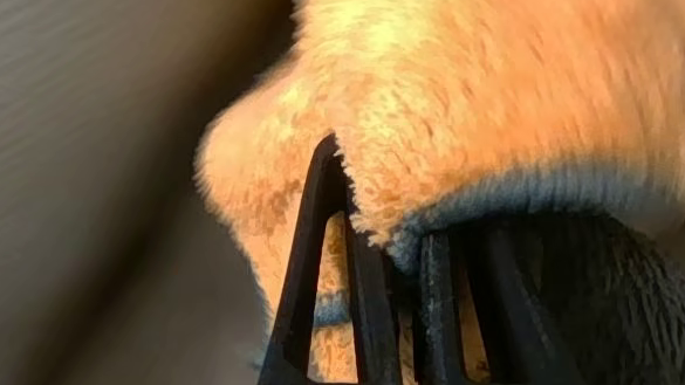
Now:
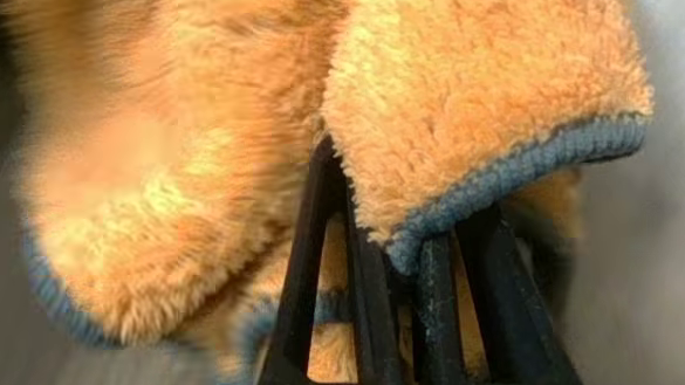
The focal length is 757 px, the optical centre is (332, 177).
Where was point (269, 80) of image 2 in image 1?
out of view
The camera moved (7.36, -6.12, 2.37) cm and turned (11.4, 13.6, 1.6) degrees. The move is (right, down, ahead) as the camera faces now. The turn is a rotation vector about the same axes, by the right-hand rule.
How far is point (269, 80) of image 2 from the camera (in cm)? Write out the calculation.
Same point in image 1: out of view, so can't triangulate
Estimated depth: about 12.6 cm
